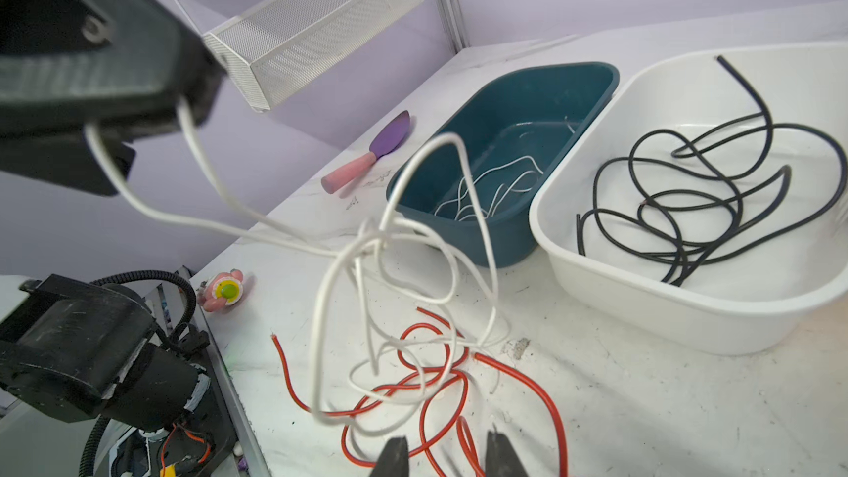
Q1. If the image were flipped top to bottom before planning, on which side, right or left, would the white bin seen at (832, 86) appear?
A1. Right.

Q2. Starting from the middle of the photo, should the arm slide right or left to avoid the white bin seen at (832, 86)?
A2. Left.

